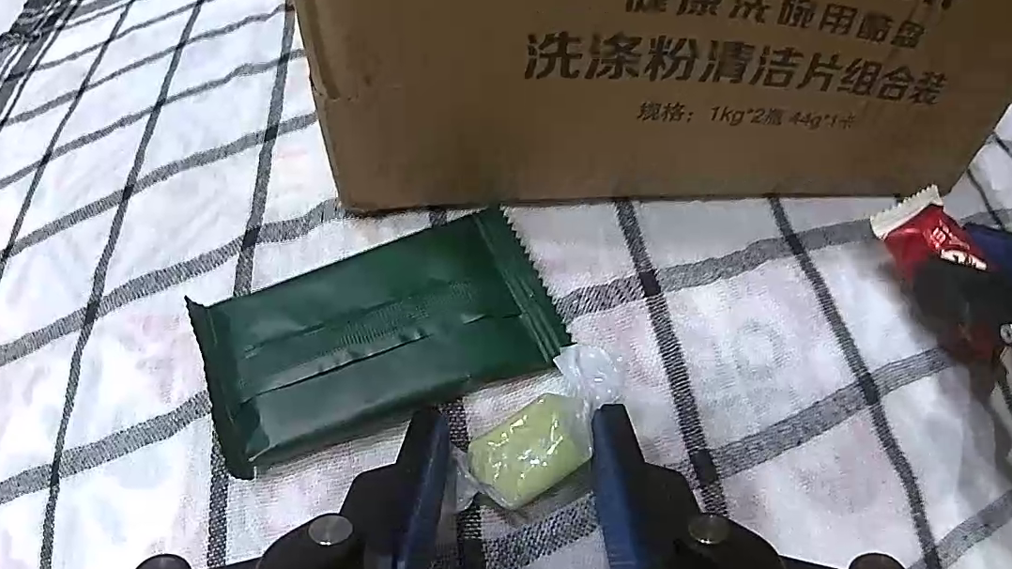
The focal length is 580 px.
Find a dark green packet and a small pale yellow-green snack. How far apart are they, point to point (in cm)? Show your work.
Dark green packet: at (308, 360), depth ≈ 13.1 cm
Small pale yellow-green snack: at (532, 449), depth ≈ 12.2 cm
Difference in the image plane ≈ 5.6 cm
Depth difference = 13.1 − 12.2 = 0.9 cm
Straight-line distance = √(difference in the image plane² + depth difference²) = √(5.6² + 0.9²) = 5.7 cm
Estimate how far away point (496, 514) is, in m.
0.12
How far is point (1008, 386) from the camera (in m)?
0.14
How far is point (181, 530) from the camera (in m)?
0.11
